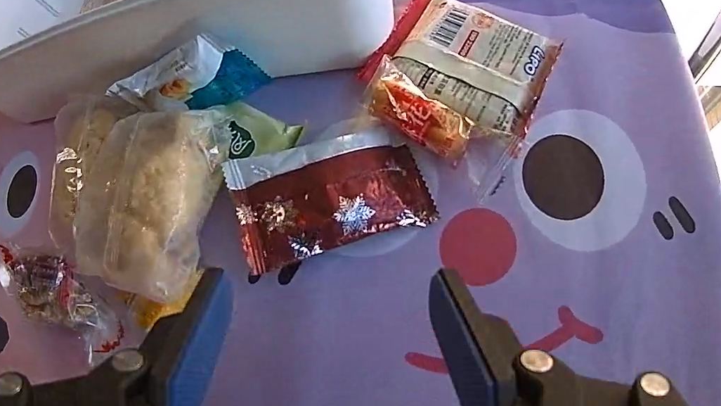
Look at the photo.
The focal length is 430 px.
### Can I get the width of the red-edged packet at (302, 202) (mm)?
45 millimetres

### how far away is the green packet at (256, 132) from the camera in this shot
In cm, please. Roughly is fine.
20 centimetres

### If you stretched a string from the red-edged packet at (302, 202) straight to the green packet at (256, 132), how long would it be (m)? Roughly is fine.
0.05 metres

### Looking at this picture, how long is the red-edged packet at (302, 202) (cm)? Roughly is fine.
8 centimetres

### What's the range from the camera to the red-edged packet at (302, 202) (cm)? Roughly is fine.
18 centimetres

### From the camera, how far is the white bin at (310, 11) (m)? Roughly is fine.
0.17 metres

